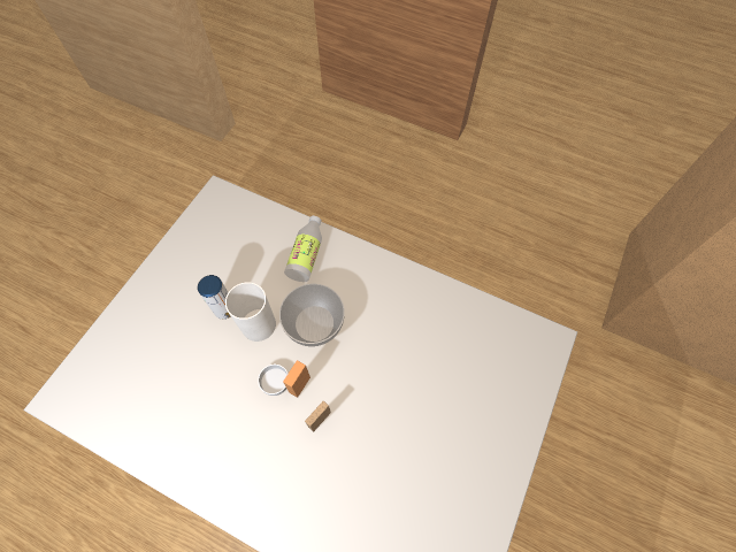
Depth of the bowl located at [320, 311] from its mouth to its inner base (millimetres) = 65
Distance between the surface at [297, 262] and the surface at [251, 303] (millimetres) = 141
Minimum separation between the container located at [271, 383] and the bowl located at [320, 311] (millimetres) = 60
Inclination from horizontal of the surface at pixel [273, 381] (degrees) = 0
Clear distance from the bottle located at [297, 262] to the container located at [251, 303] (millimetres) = 93
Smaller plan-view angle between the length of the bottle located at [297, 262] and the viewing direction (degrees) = 13
